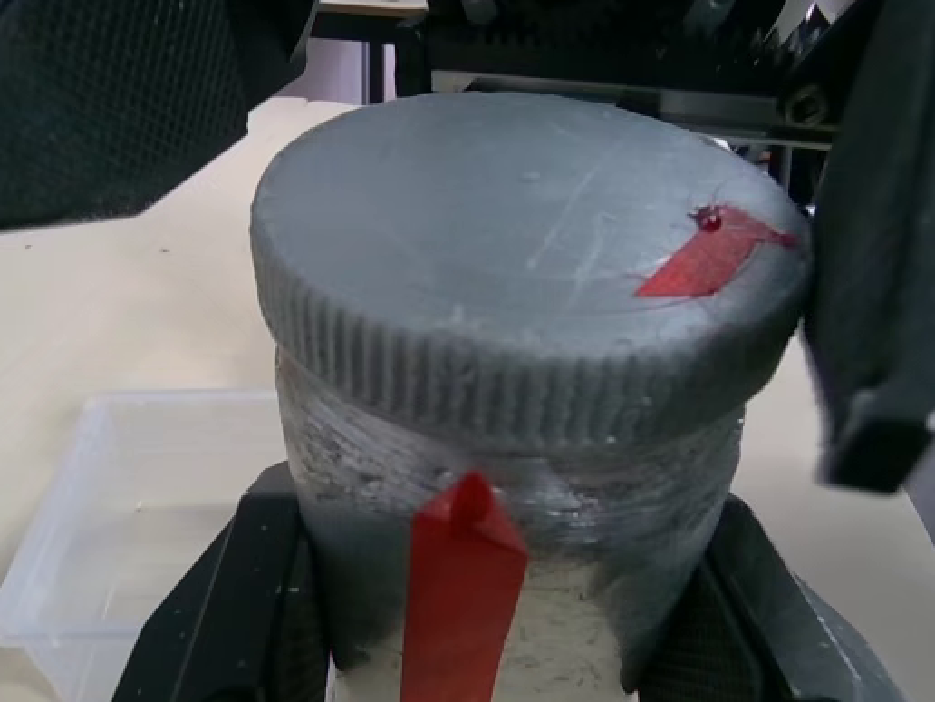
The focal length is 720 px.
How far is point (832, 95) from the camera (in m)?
0.089
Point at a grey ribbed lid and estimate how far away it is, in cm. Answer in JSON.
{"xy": [457, 249], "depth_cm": 5.8}
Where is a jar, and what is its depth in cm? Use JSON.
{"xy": [535, 294], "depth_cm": 5.4}
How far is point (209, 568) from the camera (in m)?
0.070
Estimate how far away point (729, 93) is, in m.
0.096
